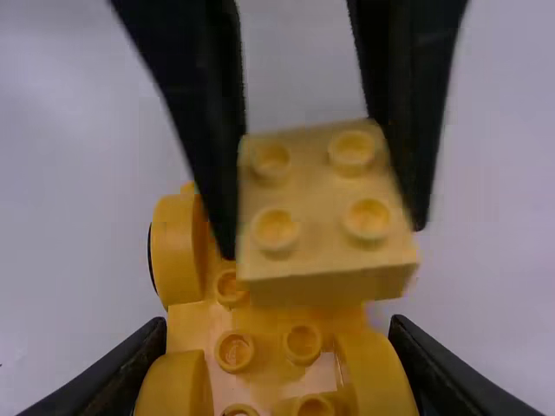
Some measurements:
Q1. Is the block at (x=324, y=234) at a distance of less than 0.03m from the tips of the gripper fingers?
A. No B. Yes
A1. A

